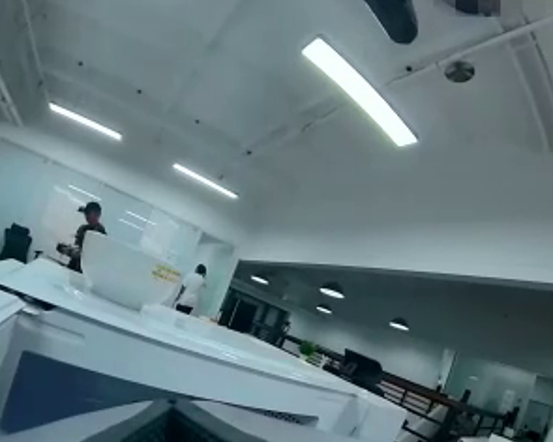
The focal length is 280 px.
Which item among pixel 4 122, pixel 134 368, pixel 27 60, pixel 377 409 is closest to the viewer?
pixel 134 368

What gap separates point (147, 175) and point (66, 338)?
552.3 cm

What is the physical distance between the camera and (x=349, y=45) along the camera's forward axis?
9.165 ft

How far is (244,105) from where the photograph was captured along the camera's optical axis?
4115mm

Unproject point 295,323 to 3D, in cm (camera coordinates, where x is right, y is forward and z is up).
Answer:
(45.9, 581.6, -208.3)

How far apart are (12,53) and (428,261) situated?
6.137 m

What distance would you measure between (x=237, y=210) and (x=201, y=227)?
0.879m

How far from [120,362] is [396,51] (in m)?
3.307

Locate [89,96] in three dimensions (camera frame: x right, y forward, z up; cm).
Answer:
(-320.7, 430.1, 246.0)

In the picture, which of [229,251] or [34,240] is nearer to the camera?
[34,240]

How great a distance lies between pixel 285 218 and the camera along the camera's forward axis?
5181 millimetres

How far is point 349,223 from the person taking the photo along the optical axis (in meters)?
4.149

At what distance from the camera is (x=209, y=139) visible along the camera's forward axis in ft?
16.687

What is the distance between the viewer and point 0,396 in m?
0.085

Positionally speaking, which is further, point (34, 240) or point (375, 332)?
point (375, 332)

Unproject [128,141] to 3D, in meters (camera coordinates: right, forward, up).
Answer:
(-2.743, 4.958, 1.651)

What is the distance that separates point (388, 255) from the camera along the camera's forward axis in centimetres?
350.1

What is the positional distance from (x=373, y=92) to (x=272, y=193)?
3888 millimetres

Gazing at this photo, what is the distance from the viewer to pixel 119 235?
176.30 inches

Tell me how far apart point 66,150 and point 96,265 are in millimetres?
5586

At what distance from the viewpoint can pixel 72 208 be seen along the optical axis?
4062mm

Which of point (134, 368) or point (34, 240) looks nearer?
point (134, 368)

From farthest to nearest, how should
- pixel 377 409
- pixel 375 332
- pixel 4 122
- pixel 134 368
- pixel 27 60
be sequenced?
1. pixel 375 332
2. pixel 4 122
3. pixel 27 60
4. pixel 377 409
5. pixel 134 368
